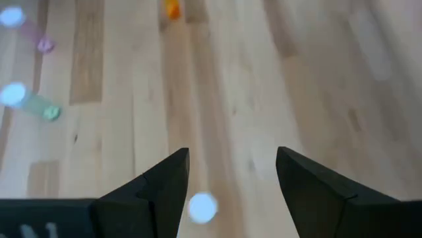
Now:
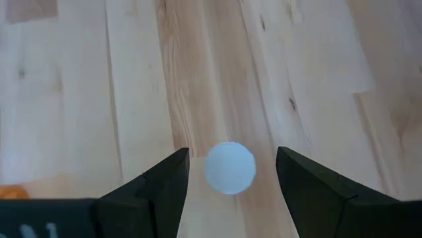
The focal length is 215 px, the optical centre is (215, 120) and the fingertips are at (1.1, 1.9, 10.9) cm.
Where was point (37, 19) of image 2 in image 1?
[89, 102]
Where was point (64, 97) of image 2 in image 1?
[102, 152]
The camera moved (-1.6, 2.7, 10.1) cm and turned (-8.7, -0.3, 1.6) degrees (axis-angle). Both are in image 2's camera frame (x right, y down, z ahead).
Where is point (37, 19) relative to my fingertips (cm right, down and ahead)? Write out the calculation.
Match in image 1: (89, 102)
Lens distortion: small
Corrected for the turn = (89, 102) rotated by (8.7, 0.3, -1.6) degrees = (87, 72)
Shift in y = 72 - 19 = 53 px
Pixels from centre = 72 - 120 = -48 px
Depth = (focal length * move down - pixels from centre * move ahead) / shift = (215 * 2.7 - (-48) * 10.1) / 53 = (580.5 - (-484.8)) / 53 = 1065.3 / 53 = 20.1 cm
Right of the camera ~ -17.0 cm
Down from the camera ~ -9.5 cm
From the fingertips = (right, down, depth) - fingertips = (-17.0, -9.5, 20.1) - (1.1, 1.9, 10.9) = (-18.1, -11.4, 9.2) cm
Between the fingers? no
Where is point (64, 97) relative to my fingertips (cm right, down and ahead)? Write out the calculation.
Match in image 1: (102, 152)
Lens distortion: small
Corrected for the turn = (102, 152) rotated by (8.7, 0.3, -1.6) degrees = (105, 122)
Shift in x = 105 - 64 = 41 px
Pixels from centre = 105 - 215 = -110 px
Depth = (focal length * move right - pixels from centre * move ahead) / shift = (215 * (-1.6) - (-110) * 10.1) / 41 = (-344 - (-1111)) / 41 = 767 / 41 = 18.7 cm
Right of the camera ~ -13.4 cm
Down from the camera ~ -2.0 cm
From the fingertips = (right, down, depth) - fingertips = (-13.4, -2.0, 18.7) - (1.1, 1.9, 10.9) = (-14.5, -3.9, 7.8) cm
Between the fingers? no
